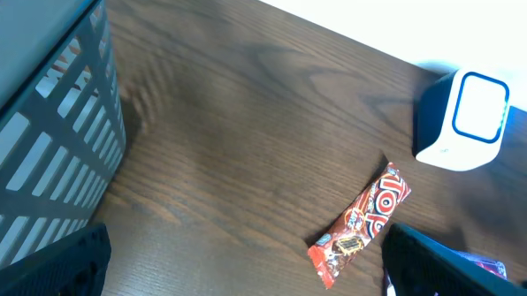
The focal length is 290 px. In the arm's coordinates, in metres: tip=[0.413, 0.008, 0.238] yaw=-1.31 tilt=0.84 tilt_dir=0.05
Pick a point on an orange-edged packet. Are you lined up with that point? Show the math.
Orange-edged packet: pixel (359, 224)
Going straight down, the gripper lands at: (194, 243)
Offset right in the picture ~ 0.194 m
Offset up in the picture ~ 0.023 m
Picture right, in the arm's axes = (cos(yaw), sin(yaw)) = (cos(-1.31), sin(-1.31)) = (0.258, -0.966)
Picture up, in the arm's axes = (-sin(yaw), cos(yaw)) = (0.966, 0.258)
Move = offset right * picture right + offset up * picture up = 0.194 * (0.258, -0.966) + 0.023 * (0.966, 0.258) = (0.072, -0.181) m
Goal = tip + move = (0.413, 0.008) + (0.072, -0.181) = (0.485, -0.173) m
Distance to move = sqrt(0.072**2 + (-0.181)**2) = 0.195 m
Lined up (within 0.02 m)? 0.195 >= 0.02, so no
